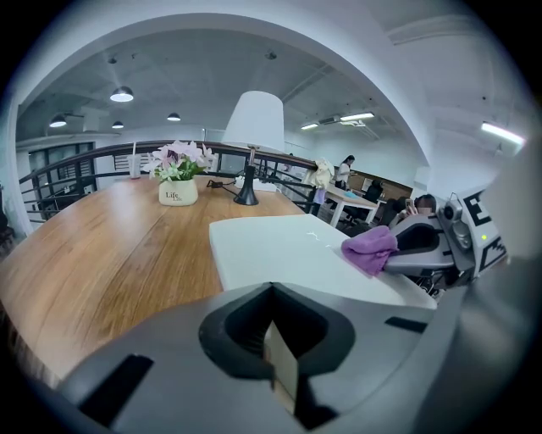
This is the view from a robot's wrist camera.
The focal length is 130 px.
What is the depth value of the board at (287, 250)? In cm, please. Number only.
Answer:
16.1
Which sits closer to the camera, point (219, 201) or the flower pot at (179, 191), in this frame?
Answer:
flower pot at (179, 191)
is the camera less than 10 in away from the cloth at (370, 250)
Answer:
yes
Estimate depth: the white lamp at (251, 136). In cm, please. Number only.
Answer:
32.0
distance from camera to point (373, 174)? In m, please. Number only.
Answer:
3.459
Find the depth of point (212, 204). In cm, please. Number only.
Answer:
39.5
